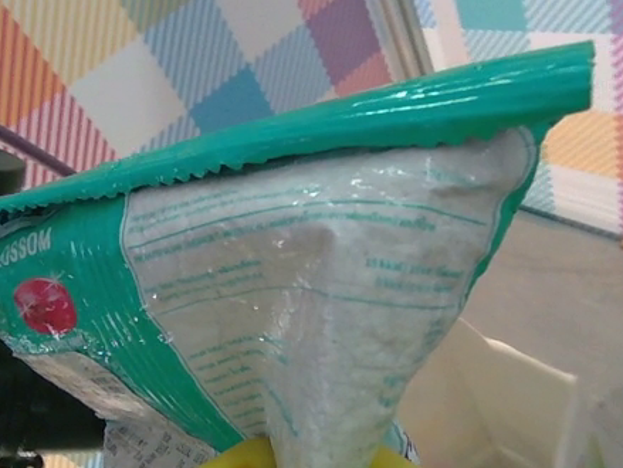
> So how far away from us is point <598, 254> in this picture in m?
around 0.670 m
> So how far away from us is point <339, 12> in this picture in m?
around 0.669 m
> Which one's nearer, point <40, 453> or point <541, 464>?
point <40, 453>
